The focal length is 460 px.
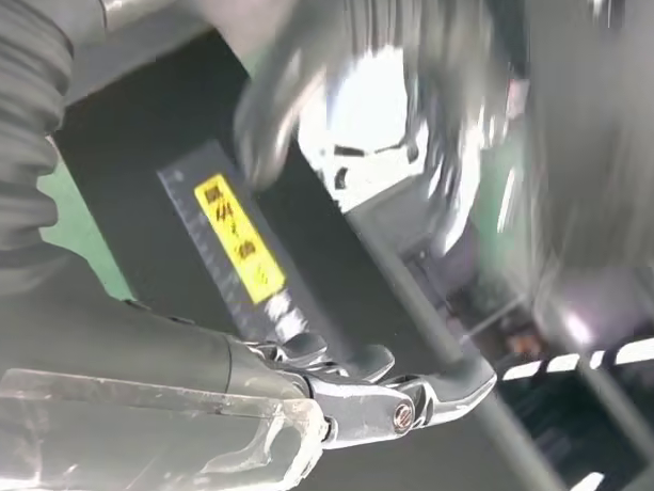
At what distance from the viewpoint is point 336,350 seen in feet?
0.937

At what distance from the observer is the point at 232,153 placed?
0.332m

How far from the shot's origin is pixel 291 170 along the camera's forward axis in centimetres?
32.5

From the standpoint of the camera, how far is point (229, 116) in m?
0.341

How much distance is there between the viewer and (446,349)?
0.281m

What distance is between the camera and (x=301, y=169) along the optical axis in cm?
32.6

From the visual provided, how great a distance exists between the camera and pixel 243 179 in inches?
12.81
